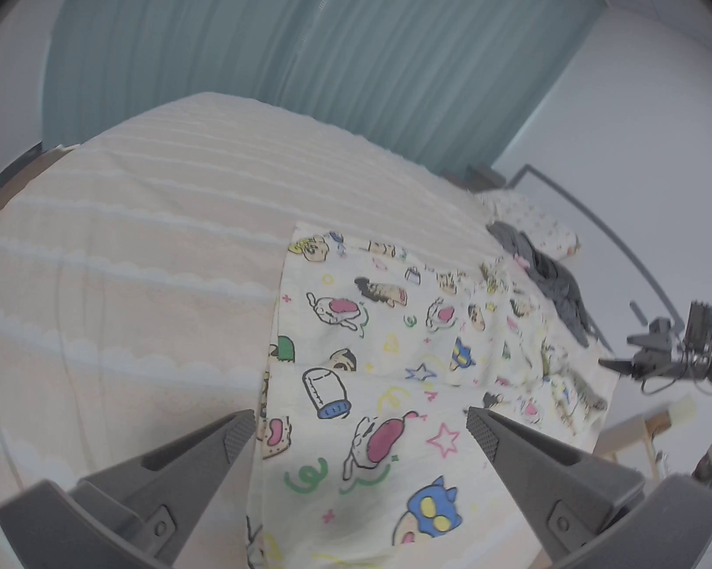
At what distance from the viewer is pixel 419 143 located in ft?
4.593

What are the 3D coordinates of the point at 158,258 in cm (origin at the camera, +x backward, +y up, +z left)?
(-16.2, 2.6, 17.3)

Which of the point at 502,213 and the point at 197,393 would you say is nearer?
the point at 197,393

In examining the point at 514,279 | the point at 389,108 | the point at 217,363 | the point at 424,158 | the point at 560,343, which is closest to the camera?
the point at 217,363

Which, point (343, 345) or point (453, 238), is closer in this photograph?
point (343, 345)

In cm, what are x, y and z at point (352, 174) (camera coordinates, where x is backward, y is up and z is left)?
(-53.2, 27.1, 0.9)

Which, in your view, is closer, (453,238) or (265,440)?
(265,440)

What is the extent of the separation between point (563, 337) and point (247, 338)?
747mm

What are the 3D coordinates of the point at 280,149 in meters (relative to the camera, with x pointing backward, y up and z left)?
(-0.461, 0.305, 0.168)

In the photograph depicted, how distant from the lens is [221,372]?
0.421 feet

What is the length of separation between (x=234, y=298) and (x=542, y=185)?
1933 millimetres

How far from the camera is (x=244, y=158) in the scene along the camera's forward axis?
0.361m

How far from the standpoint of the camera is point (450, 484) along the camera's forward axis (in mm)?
113

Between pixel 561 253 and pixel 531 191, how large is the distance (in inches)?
23.24

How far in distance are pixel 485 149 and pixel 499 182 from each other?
0.342 meters

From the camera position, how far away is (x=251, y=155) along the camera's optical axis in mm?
381

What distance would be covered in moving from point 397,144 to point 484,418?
1639 millimetres

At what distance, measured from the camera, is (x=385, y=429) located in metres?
0.124

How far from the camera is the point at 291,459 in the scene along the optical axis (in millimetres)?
95

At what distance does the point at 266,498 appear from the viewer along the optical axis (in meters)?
0.084

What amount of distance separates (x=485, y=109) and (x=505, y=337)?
181.4 cm

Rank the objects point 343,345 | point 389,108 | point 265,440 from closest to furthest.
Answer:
point 265,440 < point 343,345 < point 389,108

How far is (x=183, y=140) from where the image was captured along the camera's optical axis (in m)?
0.330
